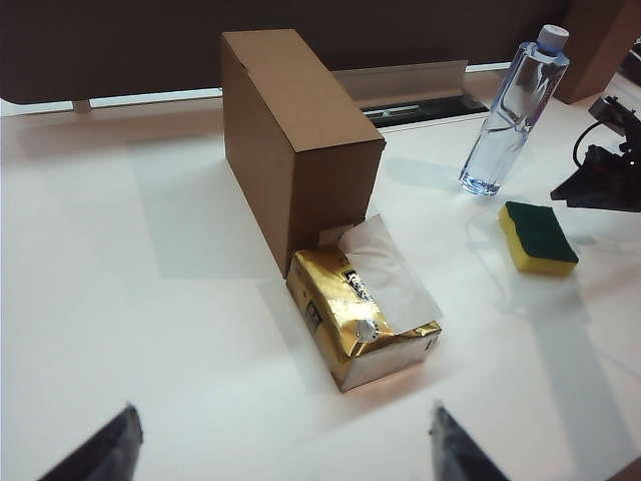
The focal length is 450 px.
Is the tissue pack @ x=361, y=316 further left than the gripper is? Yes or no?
no

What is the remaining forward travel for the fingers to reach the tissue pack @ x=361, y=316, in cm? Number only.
26.4

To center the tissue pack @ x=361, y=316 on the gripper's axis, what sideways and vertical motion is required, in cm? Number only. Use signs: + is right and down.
3.6, 18.0

